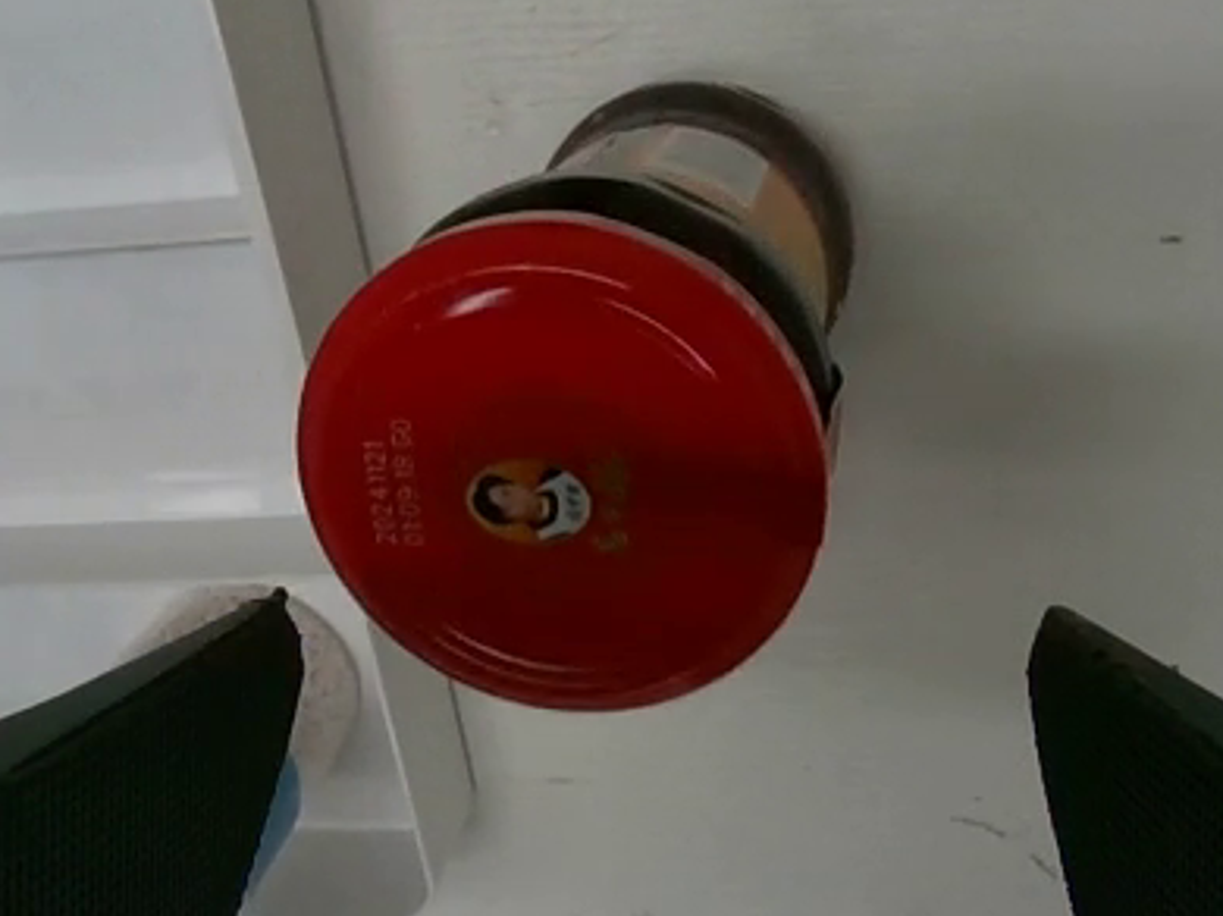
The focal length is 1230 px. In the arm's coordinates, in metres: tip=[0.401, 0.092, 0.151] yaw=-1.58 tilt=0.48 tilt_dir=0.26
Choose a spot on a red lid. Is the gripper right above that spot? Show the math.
Red lid: at (569, 462)
Going straight down, the gripper lands at: (667, 608)
Offset right in the image ≈ -0.012 m
Offset up in the image ≈ 0.019 m
Image right, in the arm's axes = (cos(yaw), sin(yaw)) = (cos(-1.58), sin(-1.58)) = (-0.009, -1.000)
Image up, in the arm's axes = (-sin(yaw), cos(yaw)) = (1.000, -0.009)
Move = offset right × image right + offset up × image up = -0.012 × (-0.009, -1.000) + 0.019 × (1.000, -0.009) = (0.019, 0.012) m
Goal = tip + move = (0.401, 0.092) + (0.019, 0.012) = (0.420, 0.104) m
Length of the move = √(0.019² + 0.012²) = 0.022 m
Lined up (within 0.02 m)? 0.022 ≥ 0.02, so no
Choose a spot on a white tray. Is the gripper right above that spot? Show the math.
White tray: at (39, 252)
Going straight down, the gripper lands at: (667, 608)
Offset right in the image ≈ -0.172 m
Offset up in the image ≈ 0.008 m
Image right, in the arm's axes = (cos(yaw), sin(yaw)) = (cos(-1.58), sin(-1.58)) = (-0.009, -1.000)
Image up, in the arm's axes = (-sin(yaw), cos(yaw)) = (1.000, -0.009)
Move = offset right × image right + offset up × image up = -0.172 × (-0.009, -1.000) + 0.008 × (1.000, -0.009) = (0.010, 0.172) m
Goal = tip + move = (0.401, 0.092) + (0.010, 0.172) = (0.411, 0.264) m
Length of the move = √(0.010² + 0.172²) = 0.172 m
Lined up (within 0.02 m)? 0.172 ≥ 0.02, so no
